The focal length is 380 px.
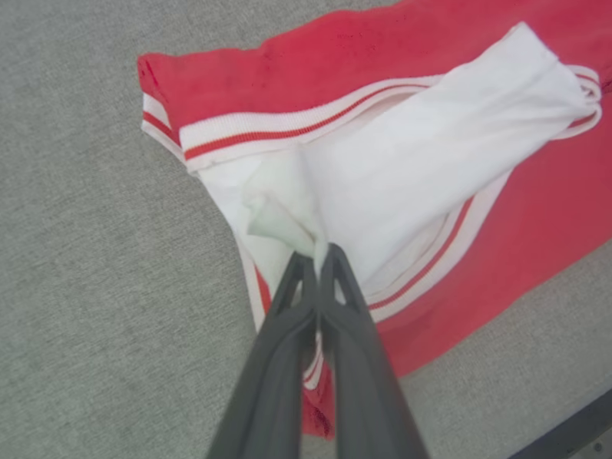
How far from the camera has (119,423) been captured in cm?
16.9

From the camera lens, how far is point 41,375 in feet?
0.561

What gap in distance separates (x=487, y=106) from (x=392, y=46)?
0.184 feet

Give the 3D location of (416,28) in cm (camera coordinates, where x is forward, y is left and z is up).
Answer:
(18.7, -5.7, 10.3)

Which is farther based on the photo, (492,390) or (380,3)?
(380,3)

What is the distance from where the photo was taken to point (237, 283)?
6.94 inches

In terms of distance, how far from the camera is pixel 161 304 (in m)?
0.175

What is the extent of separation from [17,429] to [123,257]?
8.7 centimetres

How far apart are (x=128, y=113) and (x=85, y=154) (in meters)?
0.029

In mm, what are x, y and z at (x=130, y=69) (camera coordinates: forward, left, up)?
(197, 89, 82)

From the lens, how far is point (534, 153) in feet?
0.580

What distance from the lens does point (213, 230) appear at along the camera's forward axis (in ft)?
0.589

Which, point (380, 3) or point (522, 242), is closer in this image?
point (522, 242)

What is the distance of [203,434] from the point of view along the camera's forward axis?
169mm

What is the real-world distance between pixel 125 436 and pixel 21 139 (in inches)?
5.91

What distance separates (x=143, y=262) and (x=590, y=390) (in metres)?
0.232

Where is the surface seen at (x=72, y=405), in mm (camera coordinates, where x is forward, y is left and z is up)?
(170, 102, -77)

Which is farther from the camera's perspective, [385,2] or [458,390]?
[385,2]

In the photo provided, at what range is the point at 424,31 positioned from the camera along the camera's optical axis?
0.187 m

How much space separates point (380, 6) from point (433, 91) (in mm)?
61

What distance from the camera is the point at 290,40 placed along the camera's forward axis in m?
0.189
